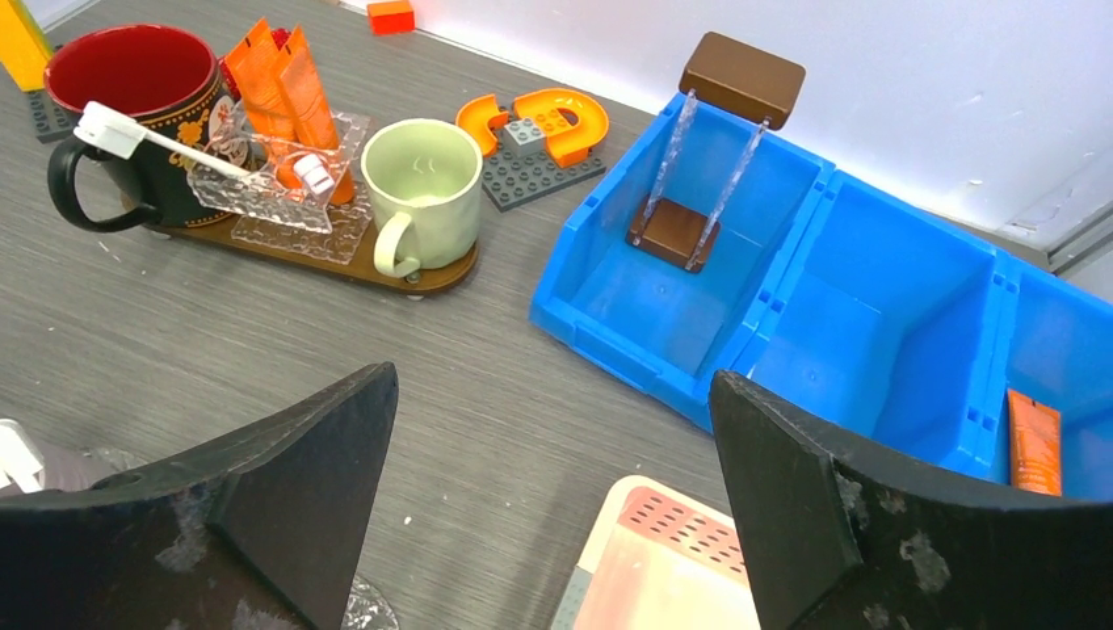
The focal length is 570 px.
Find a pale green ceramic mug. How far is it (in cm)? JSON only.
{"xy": [423, 158], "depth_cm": 46.0}
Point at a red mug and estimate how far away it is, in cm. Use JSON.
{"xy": [141, 68], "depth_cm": 43.4}
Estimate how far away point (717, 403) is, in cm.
14.3
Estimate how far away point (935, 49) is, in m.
0.539
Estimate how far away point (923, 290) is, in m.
0.498
